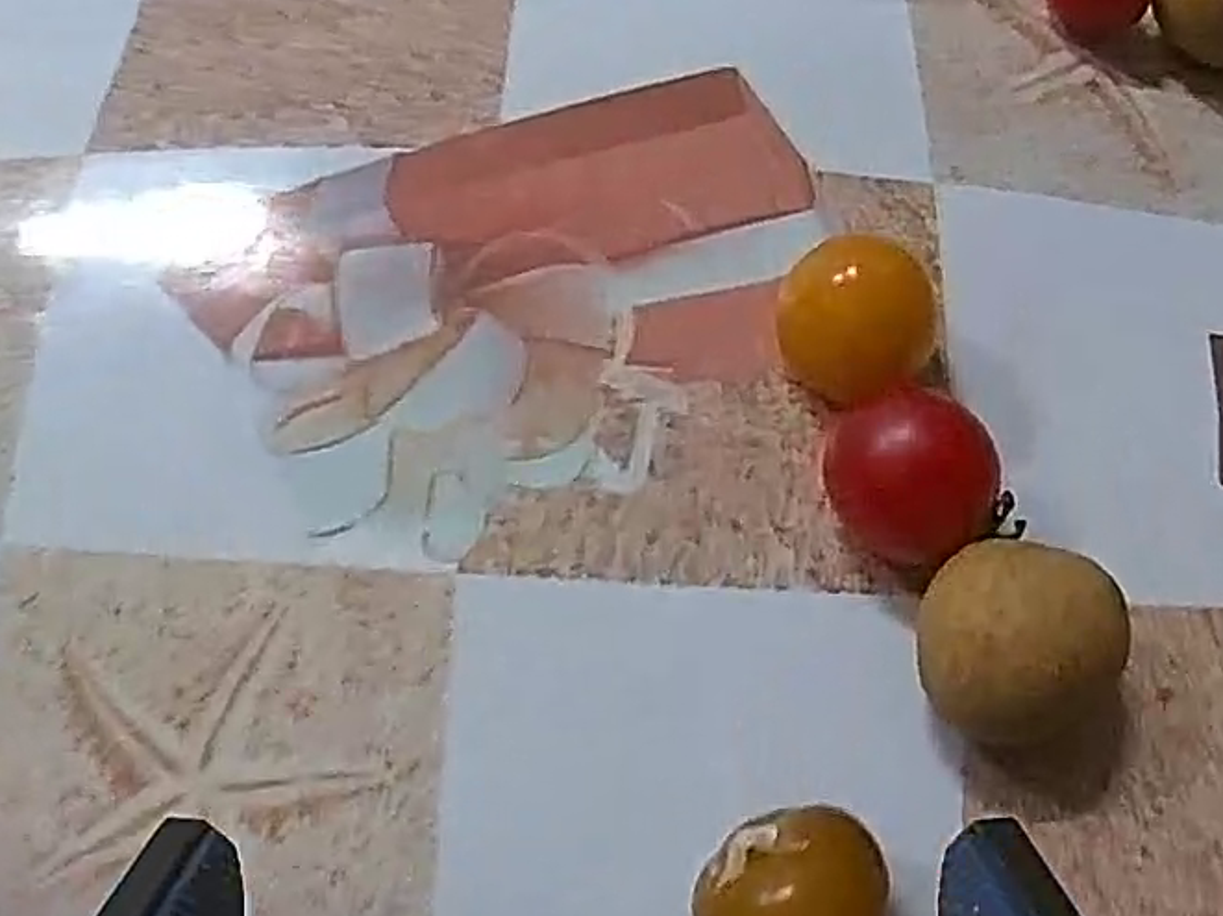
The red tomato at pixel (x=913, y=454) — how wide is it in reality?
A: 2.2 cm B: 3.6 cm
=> A
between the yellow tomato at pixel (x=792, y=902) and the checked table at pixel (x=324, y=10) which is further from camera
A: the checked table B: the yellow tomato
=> A
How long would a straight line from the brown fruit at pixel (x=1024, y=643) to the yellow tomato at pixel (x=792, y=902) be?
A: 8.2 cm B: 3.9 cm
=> B
